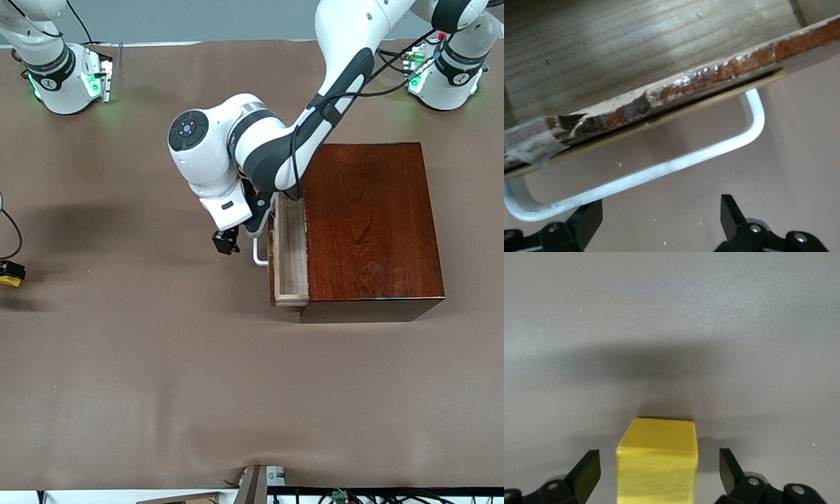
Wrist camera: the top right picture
Camera distance of the U-shaped bar at 662,170?
1. 0.065 m
2. 0.091 m
3. 0.128 m
3

Camera distance of the spot at pixel 567,113?
1. 0.314 m
2. 0.183 m
3. 0.106 m
2

Camera distance of the spot at pixel 636,82?
1. 0.183 m
2. 0.112 m
1

Camera distance of the spot at pixel 601,180?
1. 0.275 m
2. 0.161 m
1

